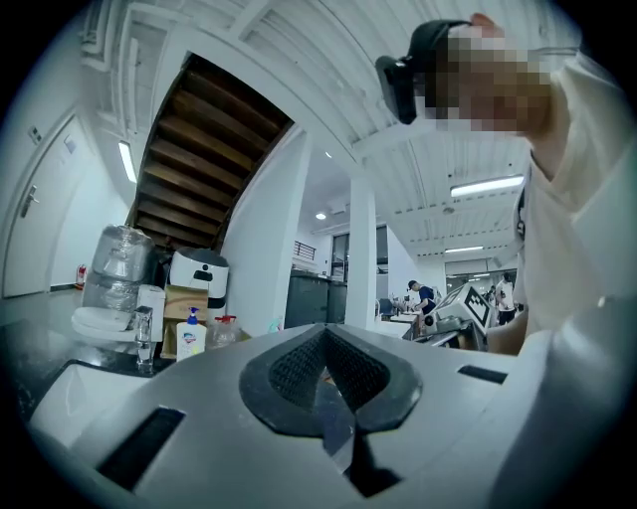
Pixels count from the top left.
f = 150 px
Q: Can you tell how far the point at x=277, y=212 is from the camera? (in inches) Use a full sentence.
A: From the viewpoint of this photo, the point at x=277, y=212 is 45.3 inches away.
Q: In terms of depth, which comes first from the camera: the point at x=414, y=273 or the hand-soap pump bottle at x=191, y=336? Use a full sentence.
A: Of the point at x=414, y=273 and the hand-soap pump bottle at x=191, y=336, the camera is closer to the hand-soap pump bottle at x=191, y=336.
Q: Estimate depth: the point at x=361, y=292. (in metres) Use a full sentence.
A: The z-distance from the camera to the point at x=361, y=292 is 1.404 metres.
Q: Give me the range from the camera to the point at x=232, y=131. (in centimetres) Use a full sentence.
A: In camera coordinates, the point at x=232, y=131 has a depth of 112.9 centimetres.
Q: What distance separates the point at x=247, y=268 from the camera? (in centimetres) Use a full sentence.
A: The point at x=247, y=268 appears at a camera distance of 125.1 centimetres.
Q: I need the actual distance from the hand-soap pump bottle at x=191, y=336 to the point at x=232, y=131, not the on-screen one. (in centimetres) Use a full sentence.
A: Taking depth into account, the hand-soap pump bottle at x=191, y=336 and the point at x=232, y=131 are 174.6 centimetres apart.
